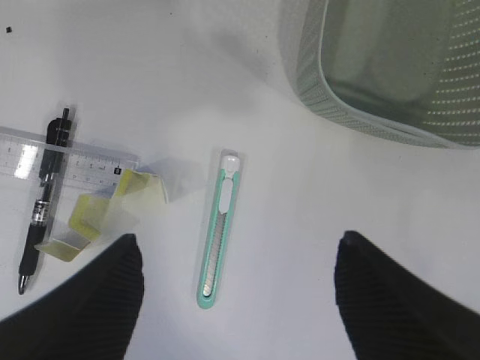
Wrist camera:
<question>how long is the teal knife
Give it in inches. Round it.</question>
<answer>About 5 in.</answer>
